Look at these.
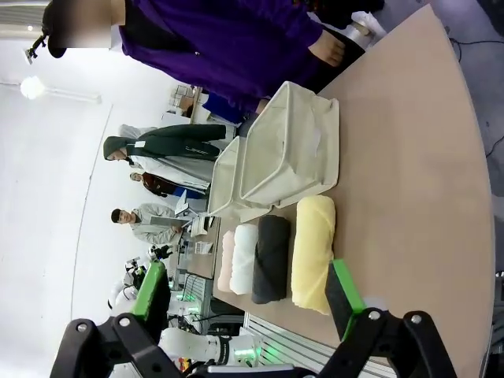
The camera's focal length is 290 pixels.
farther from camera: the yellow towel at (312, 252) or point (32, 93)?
point (32, 93)

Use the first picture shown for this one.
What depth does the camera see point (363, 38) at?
approx. 67.3 inches

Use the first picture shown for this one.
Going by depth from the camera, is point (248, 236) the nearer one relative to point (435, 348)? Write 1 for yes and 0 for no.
0

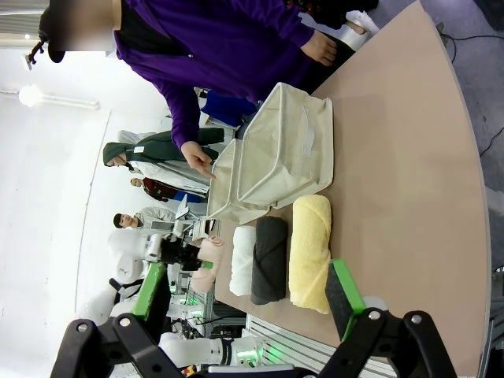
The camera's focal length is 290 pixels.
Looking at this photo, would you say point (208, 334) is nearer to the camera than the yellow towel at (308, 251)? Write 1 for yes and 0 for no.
0

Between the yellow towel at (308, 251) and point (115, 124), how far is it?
approx. 260.4 inches

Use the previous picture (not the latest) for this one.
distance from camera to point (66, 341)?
approx. 2.9 inches

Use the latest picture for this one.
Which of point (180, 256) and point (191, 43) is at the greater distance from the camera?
point (180, 256)

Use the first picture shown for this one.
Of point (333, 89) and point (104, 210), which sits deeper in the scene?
point (104, 210)

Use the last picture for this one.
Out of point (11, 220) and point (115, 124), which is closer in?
point (11, 220)

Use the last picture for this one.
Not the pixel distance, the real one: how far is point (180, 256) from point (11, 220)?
approx. 216.9 inches

